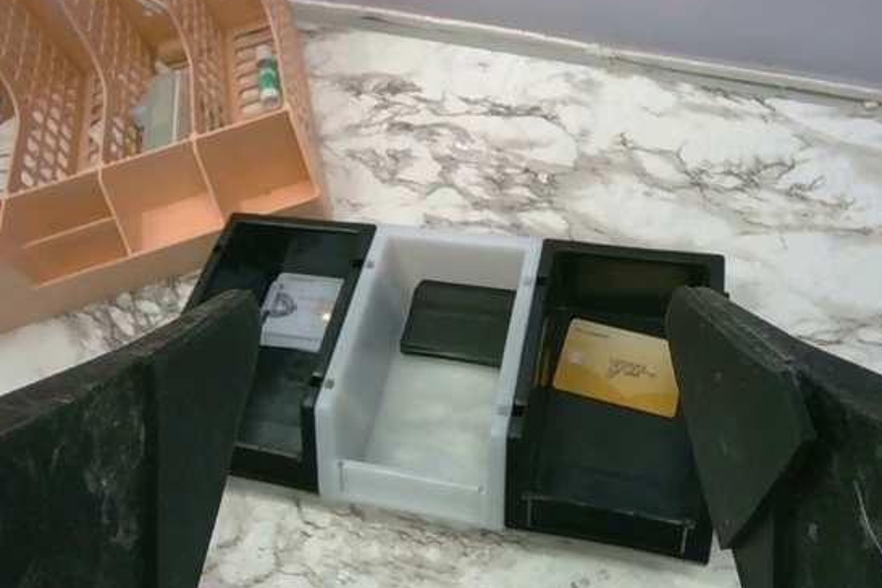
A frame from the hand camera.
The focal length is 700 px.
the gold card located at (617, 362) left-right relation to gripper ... right
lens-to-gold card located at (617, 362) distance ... 49.7 centimetres
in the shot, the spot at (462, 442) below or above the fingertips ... below
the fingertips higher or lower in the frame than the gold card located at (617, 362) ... higher
